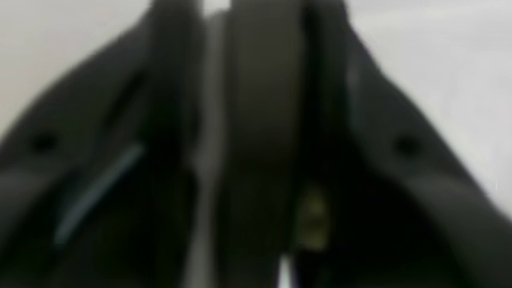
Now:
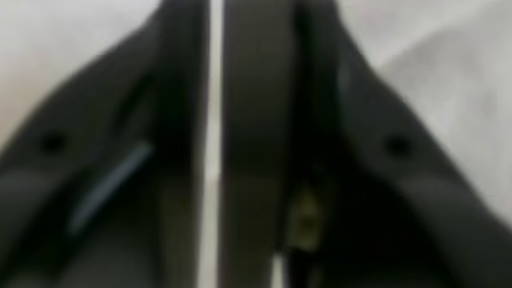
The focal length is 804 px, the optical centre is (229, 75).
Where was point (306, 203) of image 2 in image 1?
on the gripper
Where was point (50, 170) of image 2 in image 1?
on the gripper
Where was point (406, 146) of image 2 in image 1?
on the gripper
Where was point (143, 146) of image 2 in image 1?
on the gripper
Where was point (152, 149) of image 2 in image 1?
on the gripper
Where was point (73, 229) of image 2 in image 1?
on the gripper
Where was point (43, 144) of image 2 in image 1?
on the gripper
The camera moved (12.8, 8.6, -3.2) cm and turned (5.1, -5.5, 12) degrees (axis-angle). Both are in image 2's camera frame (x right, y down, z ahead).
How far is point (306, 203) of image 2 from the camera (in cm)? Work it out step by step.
Match in image 1: it moves with the camera, so can't triangulate
Estimated depth ~ 9.7 cm
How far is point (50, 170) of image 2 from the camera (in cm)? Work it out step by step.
Match in image 1: it moves with the camera, so can't triangulate
Estimated depth ~ 8.2 cm
